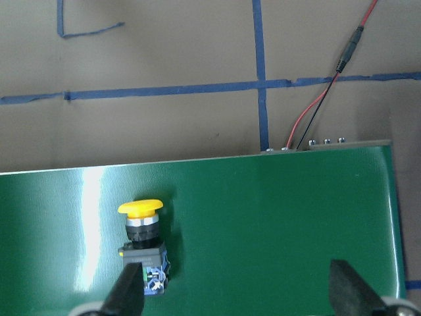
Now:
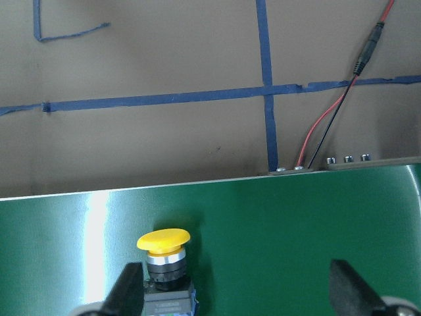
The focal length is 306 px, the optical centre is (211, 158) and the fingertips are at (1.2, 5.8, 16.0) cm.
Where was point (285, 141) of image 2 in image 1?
[275, 129]
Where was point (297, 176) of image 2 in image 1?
[282, 155]
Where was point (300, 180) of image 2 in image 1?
[284, 158]
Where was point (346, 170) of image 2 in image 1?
[324, 150]
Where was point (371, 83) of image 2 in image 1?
[351, 80]
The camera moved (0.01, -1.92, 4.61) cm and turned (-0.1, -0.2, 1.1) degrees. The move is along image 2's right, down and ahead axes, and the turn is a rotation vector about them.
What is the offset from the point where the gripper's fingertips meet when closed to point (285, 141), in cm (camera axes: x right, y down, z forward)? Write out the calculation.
In image 1: (275, 129)
Lens distortion: small
Without the rotation = (275, 129) rotated by (0.1, 0.2, -1.1) degrees = (276, 127)
Shift in y = 127 - 141 = -14 px
Pixels from centre = 127 - 158 = -31 px
Depth = (focal length * move down - pixels from centre * move ahead) / shift = (306 * (-1.92) - (-31) * 4.61) / (-14) = (-587.52 - (-142.91)) / (-14) = -444.61 / (-14) = 31.8 cm
Right of the camera = (x - centre x) * depth / focal length = (285 - 211) * 31.8 / 306 = 7.7 cm
Down from the camera = (y - centre y) * depth / focal length = (141 - 158) * 31.8 / 306 = -1.8 cm
From the fingertips = (right, down, depth) - fingertips = (7.7, -1.8, 31.8) - (1.2, 5.8, 16.0) = (6.5, -7.6, 15.8) cm
Is that point where the fingertips would close? no
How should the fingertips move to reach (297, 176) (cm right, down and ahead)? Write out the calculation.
In image 1: (282, 155)
Lens distortion: small
Without the rotation = (282, 155) rotated by (0.1, 0.2, -1.1) degrees = (283, 153)
Shift in y = 153 - 176 = -23 px
Pixels from centre = 153 - 158 = -5 px
Depth = (focal length * move down - pixels from centre * move ahead) / shift = (306 * (-1.92) - (-5) * 4.61) / (-23) = (-587.52 - (-23.05)) / (-23) = -564.47 / (-23) = 24.5 cm
Right of the camera = (x - centre x) * depth / focal length = (297 - 211) * 24.5 / 306 = 6.9 cm
Down from the camera = (y - centre y) * depth / focal length = (176 - 158) * 24.5 / 306 = 1.4 cm
From the fingertips = (right, down, depth) - fingertips = (6.9, 1.4, 24.5) - (1.2, 5.8, 16.0) = (5.7, -4.4, 8.5) cm
Is that point where the fingertips would close? no
